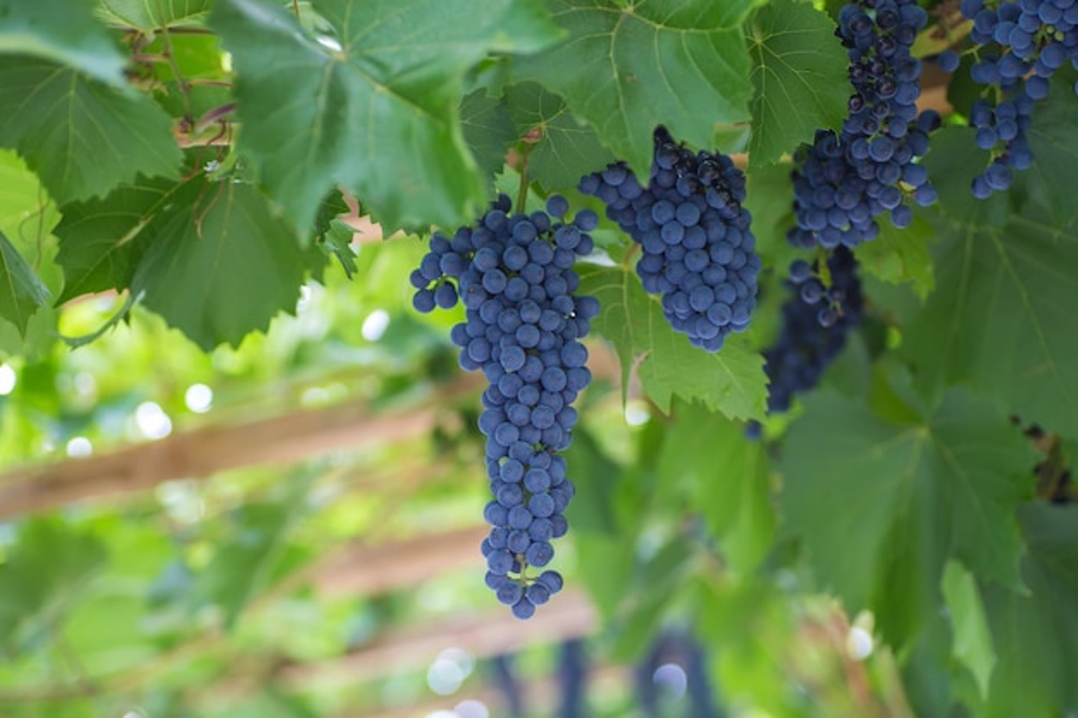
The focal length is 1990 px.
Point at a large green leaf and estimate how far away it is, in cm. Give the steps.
Position in the image: (188, 253)
Edges: (57, 229), (302, 278)
Span in pixels = sqrt((302 - 57)^2 + (278 - 229)^2) = 250 px
Physical span ≈ 14.1 cm
Distance = focal length * physical span / span in pixels = 1990 * 14.1 / 250 = 112.2 cm
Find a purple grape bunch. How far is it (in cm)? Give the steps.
Position in the image: (519, 374)
Edges: (508, 198), (529, 615)
Span in pixels = sqrt((529 - 508)^2 + (615 - 198)^2) = 418 px
Physical span ≈ 21.4 cm
Distance = focal length * physical span / span in pixels = 1990 * 21.4 / 418 = 101.9 cm
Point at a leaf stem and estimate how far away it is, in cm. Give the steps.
Position in the image: (104, 326)
Edges: (69, 346), (142, 297)
Span in pixels = sqrt((142 - 69)^2 + (346 - 297)^2) = 88 px
Physical span ≈ 4.9 cm
Distance = focal length * physical span / span in pixels = 1990 * 4.9 / 88 = 110.8 cm
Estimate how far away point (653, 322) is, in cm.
114.6
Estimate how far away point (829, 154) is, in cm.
110.7
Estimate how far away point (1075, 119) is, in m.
1.111
